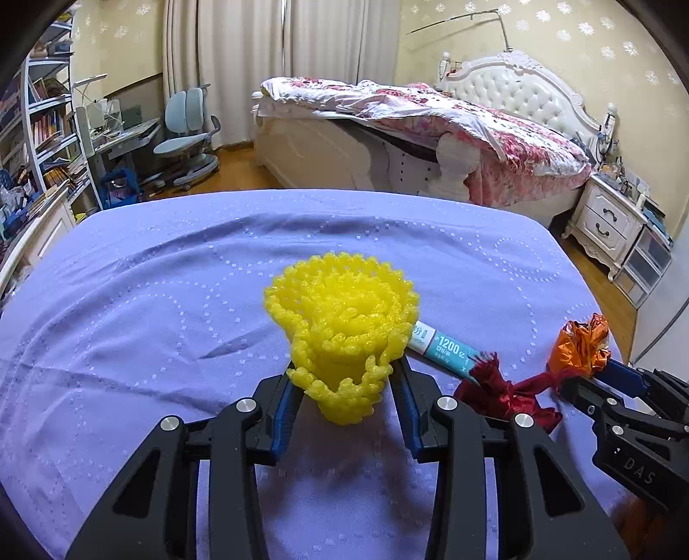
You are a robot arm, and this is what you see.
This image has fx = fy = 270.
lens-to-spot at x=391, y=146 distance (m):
0.665
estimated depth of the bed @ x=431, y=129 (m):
0.440
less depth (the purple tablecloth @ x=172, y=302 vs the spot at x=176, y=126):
purple tablecloth @ x=172, y=302
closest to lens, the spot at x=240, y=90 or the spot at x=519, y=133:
spot at x=519, y=133
